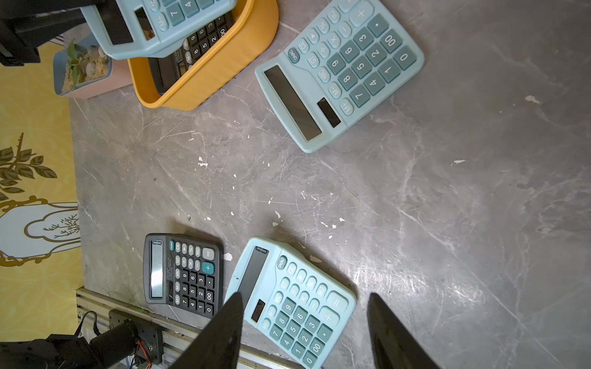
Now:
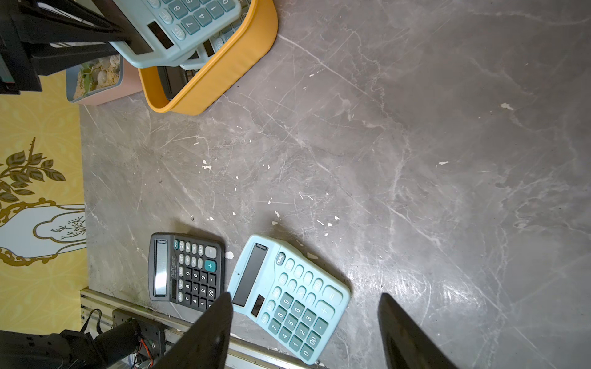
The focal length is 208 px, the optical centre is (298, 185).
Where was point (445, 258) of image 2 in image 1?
[460, 264]
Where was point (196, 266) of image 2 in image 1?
[193, 268]
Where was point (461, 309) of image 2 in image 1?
[476, 318]
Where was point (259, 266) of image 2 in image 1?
[259, 270]
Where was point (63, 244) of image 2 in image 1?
[56, 243]
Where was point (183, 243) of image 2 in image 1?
[179, 244]
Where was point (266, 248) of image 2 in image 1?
[266, 251]
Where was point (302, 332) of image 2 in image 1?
[305, 339]
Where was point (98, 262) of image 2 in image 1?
[93, 261]
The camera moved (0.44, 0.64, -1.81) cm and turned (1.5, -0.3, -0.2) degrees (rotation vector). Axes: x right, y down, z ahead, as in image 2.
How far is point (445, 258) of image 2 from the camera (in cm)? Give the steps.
In image 1: (460, 264)
Lens distortion: small
With the camera's turn undone = (460, 264) rotated by (-1.5, 0.3, 0.2) degrees = (463, 271)
Shift in x = 463 − 445 = 18 px
Pixels from centre = 463 − 298 = 165 px
Depth = (focal length × move right − pixels from centre × move ahead) ÷ shift = (208 × 0.44 − 165 × (-1.81)) ÷ 18 = (91.52 − (-298.65)) ÷ 18 = 390.17 ÷ 18 = 21.7 cm
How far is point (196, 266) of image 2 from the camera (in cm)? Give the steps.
In image 1: (193, 268)
Lens distortion: small
With the camera's turn undone = (193, 268) rotated by (-1.5, 0.3, 0.2) degrees = (193, 274)
Shift in y = 274 − 266 = 8 px, too small to triangulate
Estimated depth ≈ 36.4 cm
